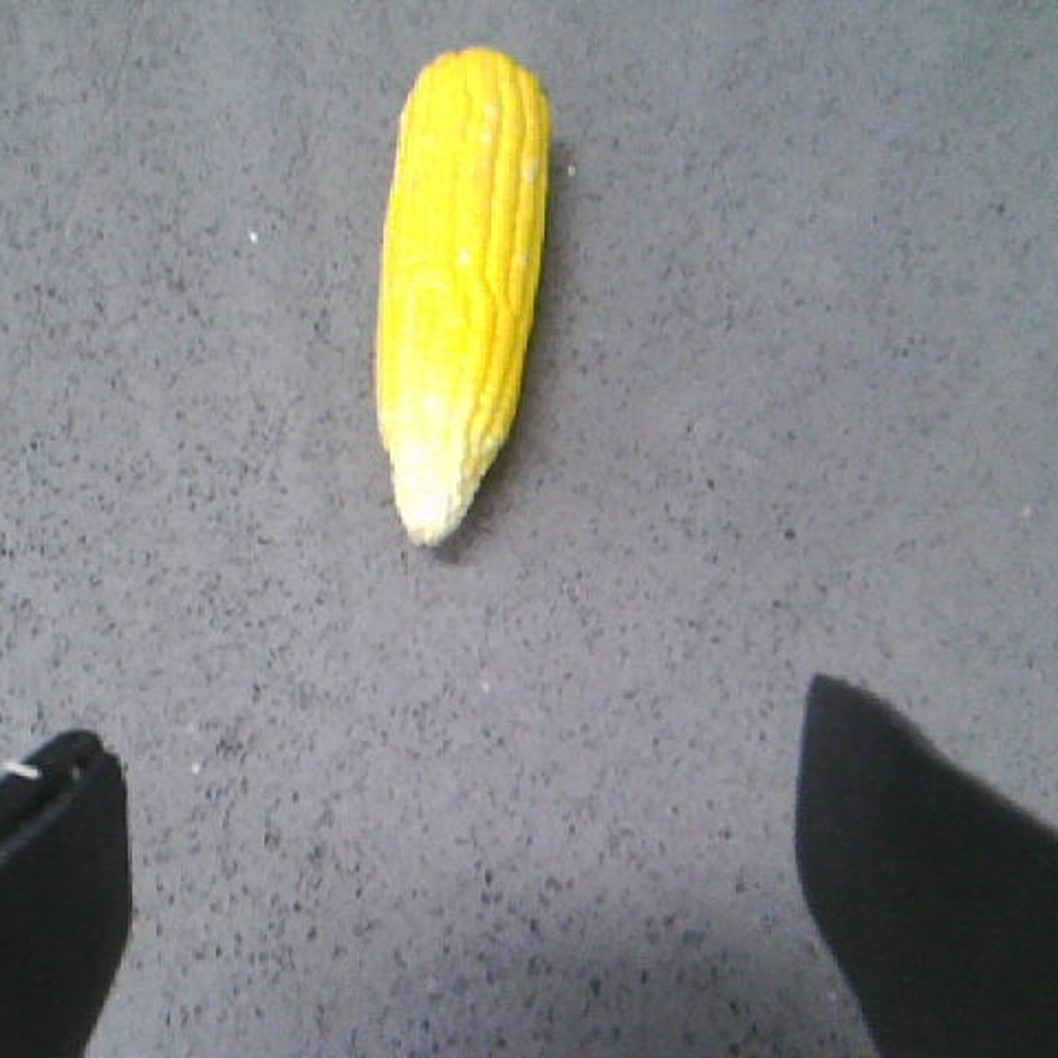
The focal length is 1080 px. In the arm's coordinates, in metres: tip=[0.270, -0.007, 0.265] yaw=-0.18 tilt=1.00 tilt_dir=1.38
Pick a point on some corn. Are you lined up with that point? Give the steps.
Corn: at (463, 236)
Spot straight below the gripper: below the picture
Error right in the picture: about 0.002 m
Error up in the picture: about 0.213 m
Picture right, in the arm's axes = (cos(yaw), sin(yaw)) = (cos(-0.18), sin(-0.18)) = (0.984, -0.179)
Picture up, in the arm's axes = (-sin(yaw), cos(yaw)) = (0.179, 0.984)
Move = error right * picture right + error up * picture up = 0.002 * (0.984, -0.179) + 0.213 * (0.179, 0.984) = (0.040, 0.209) m
New position = tip + move = (0.270, -0.007) + (0.040, 0.209) = (0.310, 0.202) m
Distance to move = sqrt(0.040^2 + 0.209^2) = 0.213 m
Lined up (within 0.02 m)? 0.213 >= 0.02, so no
